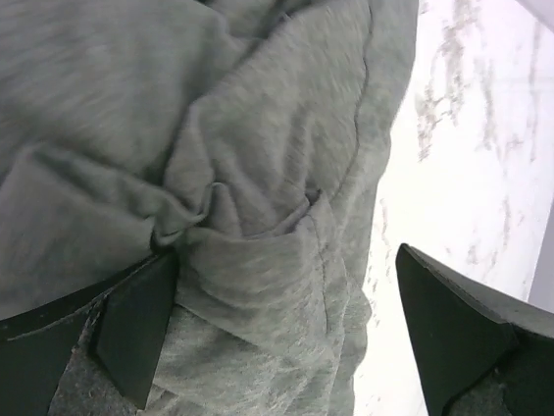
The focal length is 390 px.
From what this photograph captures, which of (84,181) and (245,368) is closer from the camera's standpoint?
(84,181)

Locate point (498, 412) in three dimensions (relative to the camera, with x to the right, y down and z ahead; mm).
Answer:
(45, 41, 75)

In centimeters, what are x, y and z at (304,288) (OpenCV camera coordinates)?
(1.1, 3.1, 14.9)

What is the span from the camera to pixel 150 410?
139 millimetres

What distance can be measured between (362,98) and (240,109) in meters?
0.068

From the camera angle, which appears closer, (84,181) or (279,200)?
(84,181)

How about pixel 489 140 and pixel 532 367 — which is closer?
pixel 532 367

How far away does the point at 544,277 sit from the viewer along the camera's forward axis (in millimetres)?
570

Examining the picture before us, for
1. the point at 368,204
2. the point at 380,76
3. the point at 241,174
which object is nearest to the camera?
the point at 241,174

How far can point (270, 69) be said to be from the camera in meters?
0.142

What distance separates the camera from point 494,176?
0.358 metres

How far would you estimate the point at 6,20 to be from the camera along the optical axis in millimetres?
107

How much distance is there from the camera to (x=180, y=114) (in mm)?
134

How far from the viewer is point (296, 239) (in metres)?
0.139

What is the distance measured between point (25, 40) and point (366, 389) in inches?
11.65

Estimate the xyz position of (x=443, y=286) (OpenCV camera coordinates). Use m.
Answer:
(0.045, 0.021, 0.102)

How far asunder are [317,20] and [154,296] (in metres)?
0.120

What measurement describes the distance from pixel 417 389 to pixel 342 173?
27.9cm

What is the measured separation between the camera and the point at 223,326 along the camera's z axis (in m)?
0.138

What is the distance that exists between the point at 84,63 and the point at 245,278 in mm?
84

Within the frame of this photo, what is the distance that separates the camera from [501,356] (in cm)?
7.4

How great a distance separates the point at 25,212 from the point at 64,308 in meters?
0.038

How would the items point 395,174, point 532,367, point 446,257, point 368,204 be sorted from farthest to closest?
point 446,257
point 395,174
point 368,204
point 532,367
